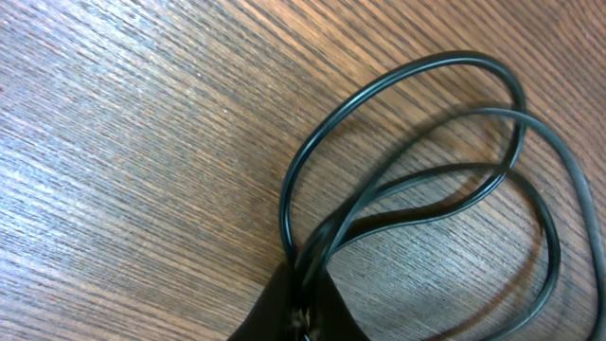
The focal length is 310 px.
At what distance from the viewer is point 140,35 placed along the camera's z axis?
78 mm

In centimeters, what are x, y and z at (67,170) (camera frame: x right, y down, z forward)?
(-6.3, 0.0, 8.1)

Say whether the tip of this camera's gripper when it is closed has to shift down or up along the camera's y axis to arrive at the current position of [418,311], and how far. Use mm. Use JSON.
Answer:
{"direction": "down", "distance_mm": 18}

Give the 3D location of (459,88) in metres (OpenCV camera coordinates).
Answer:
(0.050, -0.026, 0.097)

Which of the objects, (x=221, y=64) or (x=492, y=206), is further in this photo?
(x=492, y=206)

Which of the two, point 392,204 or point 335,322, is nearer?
point 335,322

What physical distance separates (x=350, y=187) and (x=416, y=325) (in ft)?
0.202

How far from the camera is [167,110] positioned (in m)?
0.083

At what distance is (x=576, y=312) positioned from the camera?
12.8 centimetres

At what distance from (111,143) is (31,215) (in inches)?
1.14

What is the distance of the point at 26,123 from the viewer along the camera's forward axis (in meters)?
0.077

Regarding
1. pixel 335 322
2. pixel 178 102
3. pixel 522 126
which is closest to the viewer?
pixel 335 322

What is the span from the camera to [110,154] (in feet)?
0.270

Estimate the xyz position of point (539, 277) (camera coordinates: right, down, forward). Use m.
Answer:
(0.093, 0.042, 0.120)

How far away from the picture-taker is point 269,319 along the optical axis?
0.061 meters

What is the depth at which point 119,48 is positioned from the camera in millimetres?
78

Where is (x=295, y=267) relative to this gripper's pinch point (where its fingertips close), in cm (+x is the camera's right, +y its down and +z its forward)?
(-0.1, -0.4, 0.1)

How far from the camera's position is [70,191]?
82mm

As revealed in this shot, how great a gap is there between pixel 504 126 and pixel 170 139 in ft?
0.349

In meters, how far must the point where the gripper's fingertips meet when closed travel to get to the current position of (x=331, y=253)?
0.013

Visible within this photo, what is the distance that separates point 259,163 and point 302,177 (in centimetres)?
1.4

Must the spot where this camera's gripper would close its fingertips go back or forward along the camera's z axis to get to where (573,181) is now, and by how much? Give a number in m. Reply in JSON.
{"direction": "forward", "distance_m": 0.018}

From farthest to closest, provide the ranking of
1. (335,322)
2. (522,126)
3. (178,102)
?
(522,126) > (178,102) > (335,322)

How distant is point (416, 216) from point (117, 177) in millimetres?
92

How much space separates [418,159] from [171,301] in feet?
0.296

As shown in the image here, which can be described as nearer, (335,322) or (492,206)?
(335,322)

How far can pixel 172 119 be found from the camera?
0.084 meters
